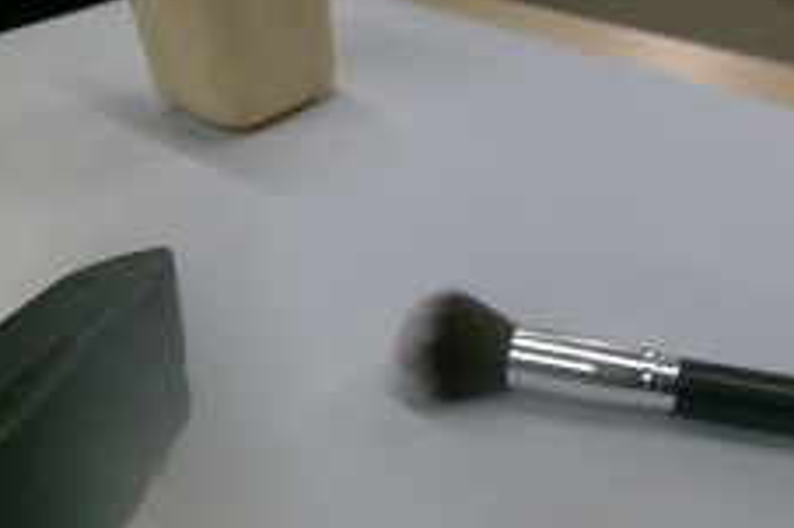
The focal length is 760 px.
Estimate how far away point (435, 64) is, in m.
0.461
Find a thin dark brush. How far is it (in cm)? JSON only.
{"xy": [452, 333], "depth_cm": 23.0}
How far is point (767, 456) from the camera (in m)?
0.217
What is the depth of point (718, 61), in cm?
50.6
